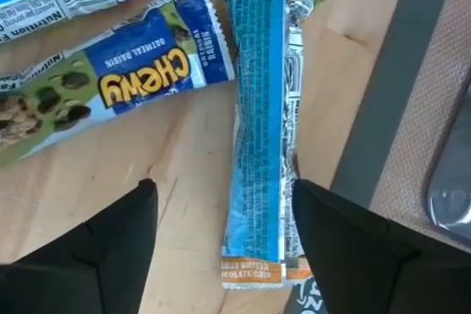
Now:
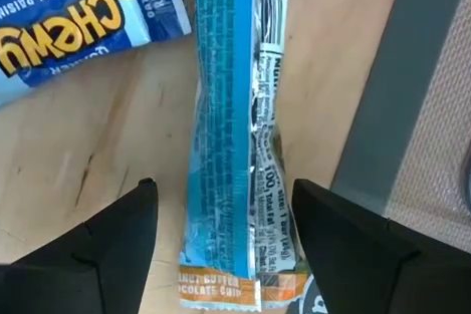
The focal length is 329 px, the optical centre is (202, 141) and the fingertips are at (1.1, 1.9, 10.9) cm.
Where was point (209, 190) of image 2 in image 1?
[249, 197]
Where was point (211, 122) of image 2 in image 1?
[252, 148]
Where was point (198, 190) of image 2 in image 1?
[240, 197]
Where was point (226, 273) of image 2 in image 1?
[259, 259]
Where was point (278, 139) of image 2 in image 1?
[296, 158]
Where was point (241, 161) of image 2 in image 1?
[275, 175]
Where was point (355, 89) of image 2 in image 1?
[347, 123]
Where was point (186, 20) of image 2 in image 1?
[231, 69]
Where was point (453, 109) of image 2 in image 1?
[417, 140]
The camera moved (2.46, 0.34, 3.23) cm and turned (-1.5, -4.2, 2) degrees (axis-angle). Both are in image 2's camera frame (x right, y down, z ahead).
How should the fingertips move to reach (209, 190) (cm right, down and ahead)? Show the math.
Match in image 1: (249, 197)
Lens distortion: small
Corrected for the turn = (249, 197) rotated by (1.5, 4.2, -2) degrees = (275, 187)
Parallax in x = 275 - 209 = 66 px
Pixels from centre = 275 - 202 = 73 px
Depth = (focal length * move right - pixels from centre * move ahead) / parallax = (329 * 2.46 - 73 * 3.23) / 66 = (809.34 - 235.79) / 66 = 573.55 / 66 = 8.7 cm
Right of the camera = (x - centre x) * depth / focal length = (209 - 202) * 8.7 / 329 = 0.2 cm
Down from the camera = (y - centre y) * depth / focal length = (190 - 141) * 8.7 / 329 = 1.3 cm
Offset = (right, down, depth) - fingertips = (0.2, 1.3, 8.7) - (1.1, 1.9, 10.9) = (-0.9, -0.6, -2.2) cm
Between the fingers? maybe
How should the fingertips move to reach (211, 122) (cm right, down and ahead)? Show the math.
Match in image 1: (252, 148)
Lens distortion: small
Corrected for the turn = (252, 148) rotated by (1.5, 4.2, -2) degrees = (277, 137)
Parallax in x = 277 - 211 = 66 px
Pixels from centre = 277 - 202 = 75 px
Depth = (focal length * move right - pixels from centre * move ahead) / parallax = (329 * 2.46 - 75 * 3.23) / 66 = (809.34 - 242.25) / 66 = 567.09 / 66 = 8.6 cm
Right of the camera = (x - centre x) * depth / focal length = (211 - 202) * 8.6 / 329 = 0.2 cm
Down from the camera = (y - centre y) * depth / focal length = (122 - 141) * 8.6 / 329 = -0.5 cm
Offset = (right, down, depth) - fingertips = (0.2, -0.5, 8.6) - (1.1, 1.9, 10.9) = (-0.9, -2.4, -2.3) cm
Between the fingers? no
